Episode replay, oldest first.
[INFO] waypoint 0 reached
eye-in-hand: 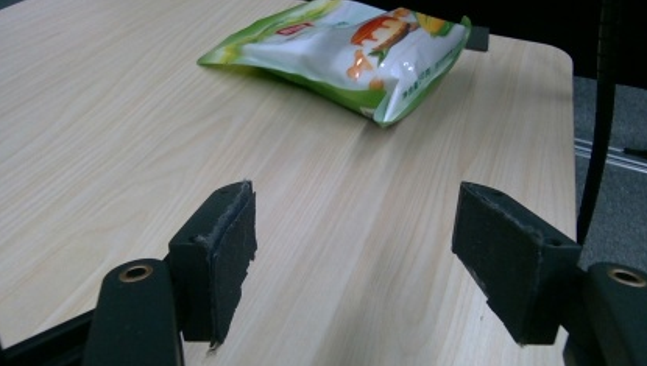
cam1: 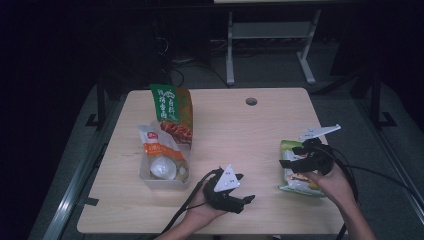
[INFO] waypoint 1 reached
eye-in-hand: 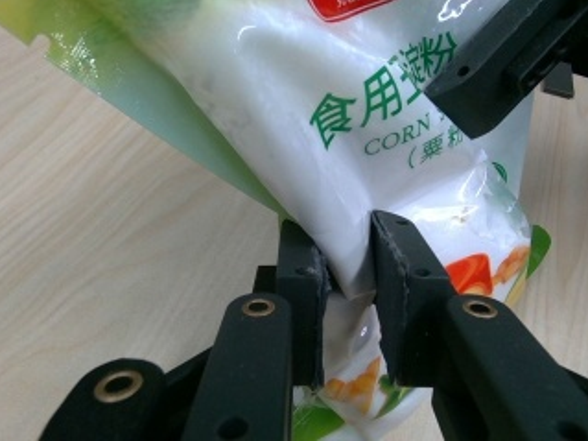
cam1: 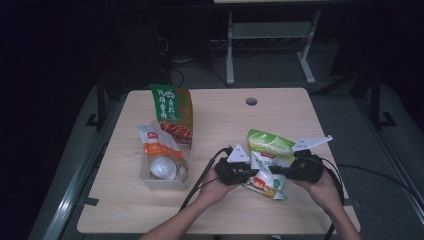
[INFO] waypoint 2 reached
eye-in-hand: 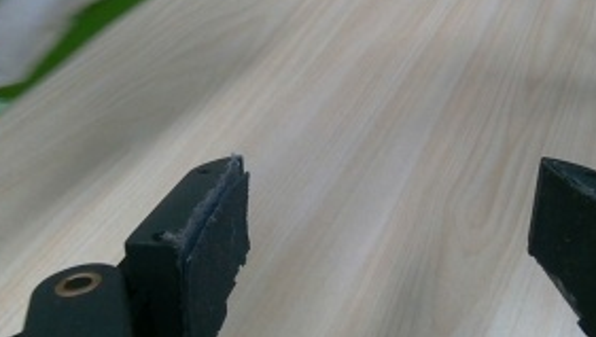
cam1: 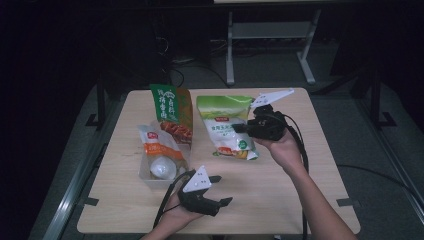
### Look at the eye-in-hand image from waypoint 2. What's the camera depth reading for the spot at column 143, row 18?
30 centimeters

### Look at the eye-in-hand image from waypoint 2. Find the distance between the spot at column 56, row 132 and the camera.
23 centimeters

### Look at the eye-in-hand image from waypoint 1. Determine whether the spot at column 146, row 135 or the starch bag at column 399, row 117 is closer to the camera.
the starch bag at column 399, row 117

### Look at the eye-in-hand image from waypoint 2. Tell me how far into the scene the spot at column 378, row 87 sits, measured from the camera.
25 centimeters

